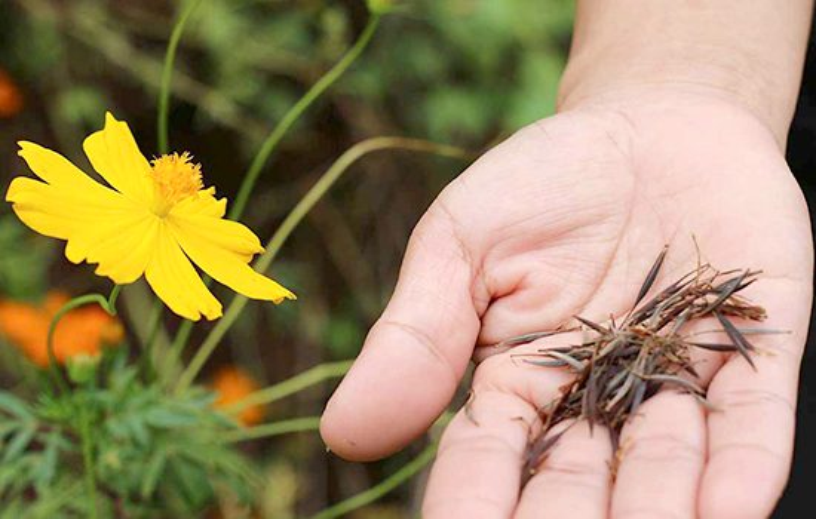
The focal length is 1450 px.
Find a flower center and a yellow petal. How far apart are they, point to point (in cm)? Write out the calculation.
Flower center: pixel (174, 181), depth ~ 30.3 cm
Yellow petal: pixel (66, 206), depth ~ 28.3 cm
Gap across the image ~ 1.9 cm
Depth gap = 30.3 - 28.3 = 2.0 cm
Total distance = sqrt(gap across the image**2 + depth gap**2) = sqrt(1.9**2 + 2.0**2) = 2.8 cm
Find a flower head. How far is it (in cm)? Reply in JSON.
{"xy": [143, 220], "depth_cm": 29.8}
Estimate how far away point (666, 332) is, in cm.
30.8
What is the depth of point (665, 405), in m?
0.285
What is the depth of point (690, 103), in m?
0.357
